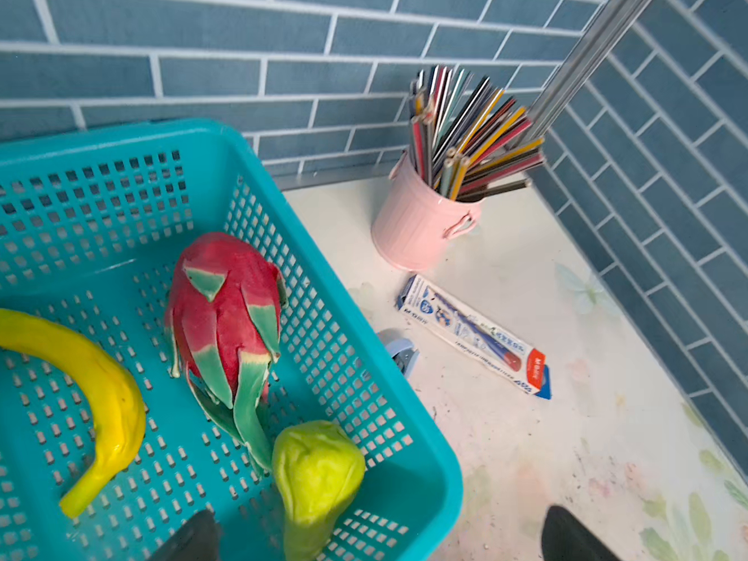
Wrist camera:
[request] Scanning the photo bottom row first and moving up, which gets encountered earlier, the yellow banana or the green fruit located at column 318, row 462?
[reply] the green fruit
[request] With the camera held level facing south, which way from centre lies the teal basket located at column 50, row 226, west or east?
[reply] east
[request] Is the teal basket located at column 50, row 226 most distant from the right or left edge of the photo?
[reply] right
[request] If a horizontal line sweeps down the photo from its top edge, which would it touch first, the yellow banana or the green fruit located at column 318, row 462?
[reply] the yellow banana
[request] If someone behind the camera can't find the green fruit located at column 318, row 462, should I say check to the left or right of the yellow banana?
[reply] right
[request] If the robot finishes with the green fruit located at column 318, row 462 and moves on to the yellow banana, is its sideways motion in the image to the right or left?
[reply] left
